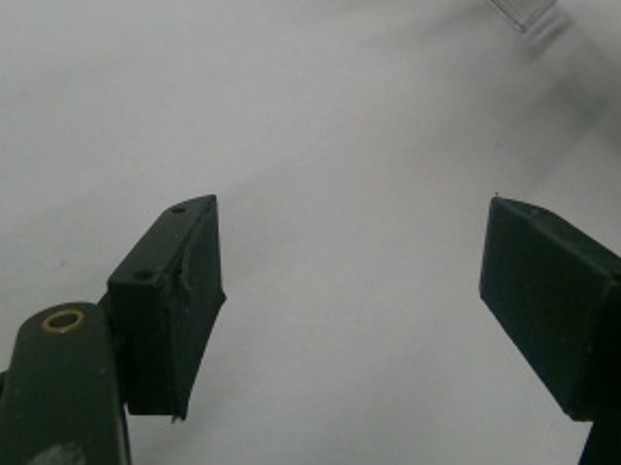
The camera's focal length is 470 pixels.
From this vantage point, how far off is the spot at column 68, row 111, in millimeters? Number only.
170
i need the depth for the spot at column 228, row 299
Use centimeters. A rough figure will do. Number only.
17
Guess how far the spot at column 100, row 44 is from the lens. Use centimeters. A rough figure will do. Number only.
19
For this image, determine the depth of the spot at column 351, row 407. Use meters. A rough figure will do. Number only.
0.17
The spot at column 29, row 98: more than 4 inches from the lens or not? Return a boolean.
True
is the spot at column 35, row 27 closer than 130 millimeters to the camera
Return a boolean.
False
